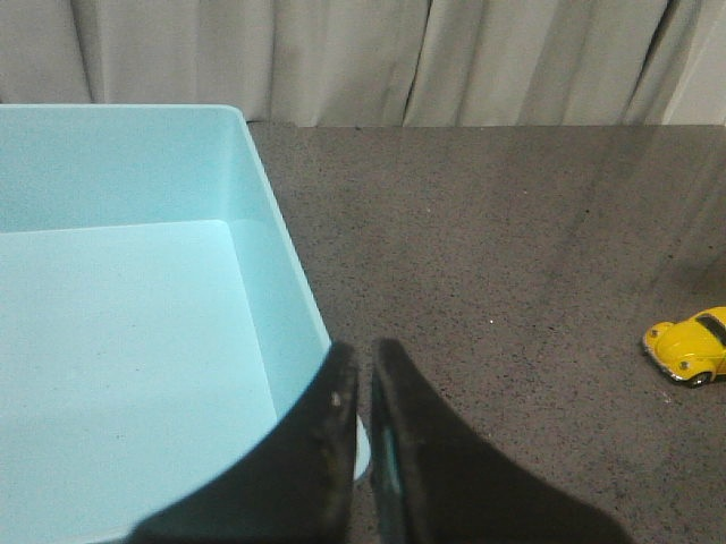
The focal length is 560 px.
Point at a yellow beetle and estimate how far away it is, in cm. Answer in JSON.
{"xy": [686, 348], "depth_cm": 40.4}
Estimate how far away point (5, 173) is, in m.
0.40
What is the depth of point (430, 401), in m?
0.09
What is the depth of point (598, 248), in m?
0.54
